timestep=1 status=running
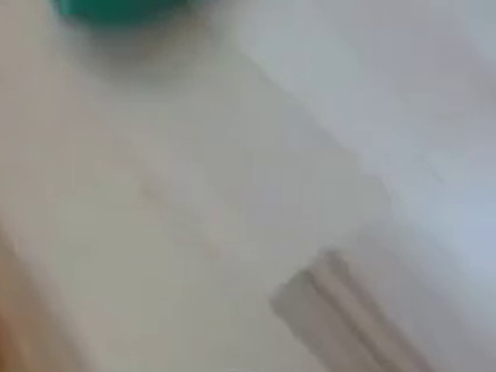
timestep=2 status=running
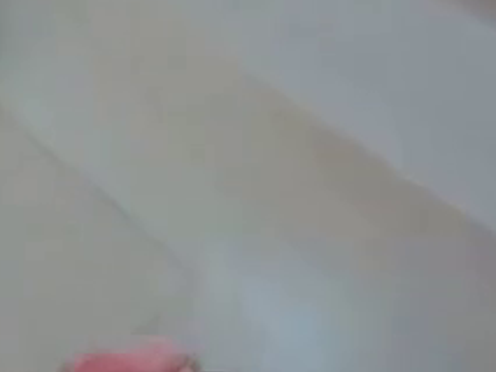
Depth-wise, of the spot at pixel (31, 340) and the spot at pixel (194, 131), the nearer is the spot at pixel (31, 340).
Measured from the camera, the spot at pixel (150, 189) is 158 millimetres away.
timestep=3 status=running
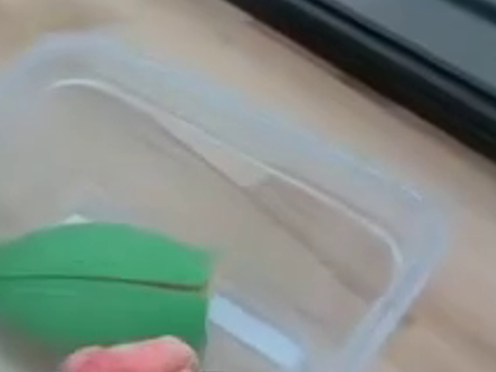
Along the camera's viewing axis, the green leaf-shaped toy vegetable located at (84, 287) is 248 millimetres out.
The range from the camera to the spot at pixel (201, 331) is 257 millimetres.
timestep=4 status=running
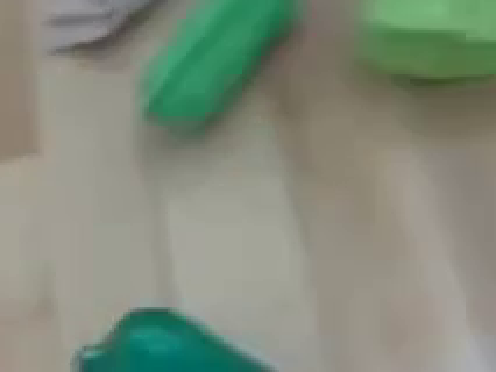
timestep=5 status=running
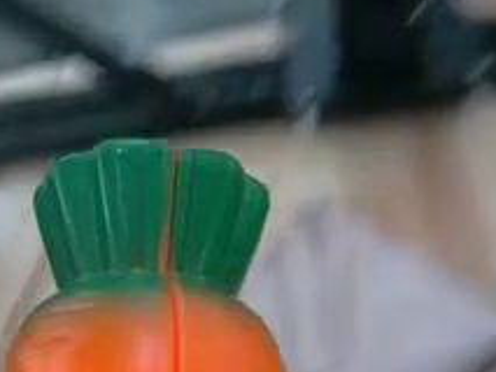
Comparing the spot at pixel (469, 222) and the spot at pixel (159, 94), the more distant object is the spot at pixel (159, 94).
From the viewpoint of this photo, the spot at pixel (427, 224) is 454 millimetres away.
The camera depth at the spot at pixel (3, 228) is 519 millimetres.
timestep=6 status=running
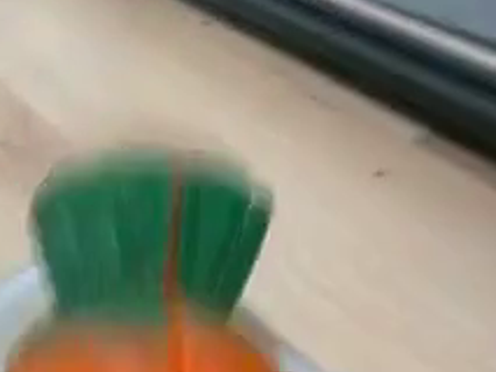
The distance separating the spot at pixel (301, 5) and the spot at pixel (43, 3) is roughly 155 millimetres.
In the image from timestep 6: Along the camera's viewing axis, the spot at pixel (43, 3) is 422 millimetres out.
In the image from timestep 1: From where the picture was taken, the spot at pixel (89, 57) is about 260 millimetres away.
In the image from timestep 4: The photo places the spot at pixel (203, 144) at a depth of 293 millimetres.
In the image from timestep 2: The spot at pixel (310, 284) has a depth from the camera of 148 millimetres.
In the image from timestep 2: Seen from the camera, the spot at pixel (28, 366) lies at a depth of 135 millimetres.
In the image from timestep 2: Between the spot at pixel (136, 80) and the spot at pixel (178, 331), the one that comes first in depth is the spot at pixel (178, 331).
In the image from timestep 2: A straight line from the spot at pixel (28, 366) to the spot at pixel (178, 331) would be 29 millimetres long.
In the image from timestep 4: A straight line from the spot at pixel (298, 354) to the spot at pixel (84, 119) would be 127 millimetres long.
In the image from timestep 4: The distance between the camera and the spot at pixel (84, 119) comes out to 304 millimetres.
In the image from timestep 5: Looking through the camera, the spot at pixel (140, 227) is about 97 millimetres away.
